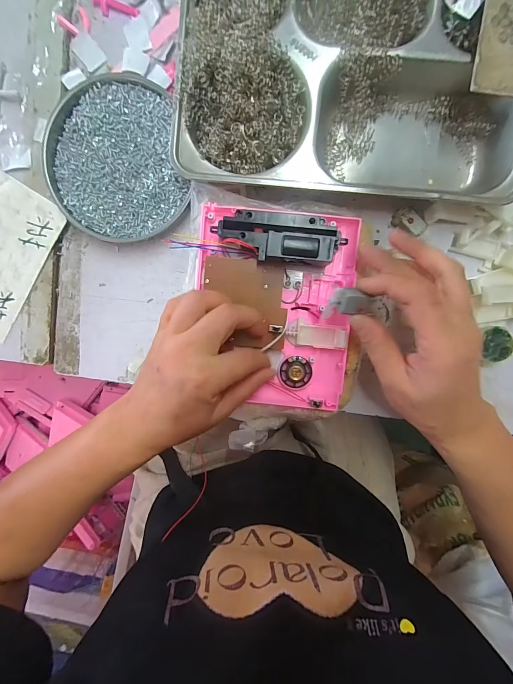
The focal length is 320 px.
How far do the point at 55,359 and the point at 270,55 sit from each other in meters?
0.334

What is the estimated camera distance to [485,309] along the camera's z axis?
0.980 feet

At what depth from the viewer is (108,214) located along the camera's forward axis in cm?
29.3

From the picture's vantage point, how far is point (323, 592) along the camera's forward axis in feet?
0.617

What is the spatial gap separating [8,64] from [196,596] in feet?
1.492

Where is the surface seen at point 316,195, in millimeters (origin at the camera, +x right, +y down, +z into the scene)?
(57, -138, 296)

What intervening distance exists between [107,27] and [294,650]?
0.488 m

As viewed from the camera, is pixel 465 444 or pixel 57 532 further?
pixel 57 532

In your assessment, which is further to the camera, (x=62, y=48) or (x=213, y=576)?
(x=62, y=48)

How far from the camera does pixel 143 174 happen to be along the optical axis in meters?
0.289

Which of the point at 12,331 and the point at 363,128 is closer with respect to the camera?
the point at 363,128

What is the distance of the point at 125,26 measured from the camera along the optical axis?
28.4 cm

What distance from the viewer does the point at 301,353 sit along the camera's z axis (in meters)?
0.281

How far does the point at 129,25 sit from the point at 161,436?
362 millimetres

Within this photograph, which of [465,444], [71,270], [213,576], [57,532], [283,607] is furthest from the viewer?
[71,270]

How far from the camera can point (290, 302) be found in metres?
0.277

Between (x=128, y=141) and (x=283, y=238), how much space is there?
17.7 cm

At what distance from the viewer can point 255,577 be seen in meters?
0.198

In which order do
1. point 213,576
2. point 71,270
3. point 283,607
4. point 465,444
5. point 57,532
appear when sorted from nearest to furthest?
1. point 283,607
2. point 213,576
3. point 465,444
4. point 57,532
5. point 71,270

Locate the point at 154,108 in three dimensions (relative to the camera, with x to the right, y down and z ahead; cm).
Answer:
(-8.8, -20.2, 27.3)

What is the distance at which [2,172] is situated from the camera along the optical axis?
0.296 m

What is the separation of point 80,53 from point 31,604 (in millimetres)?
1044

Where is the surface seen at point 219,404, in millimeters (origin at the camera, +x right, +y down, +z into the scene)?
(-29, 49, 246)
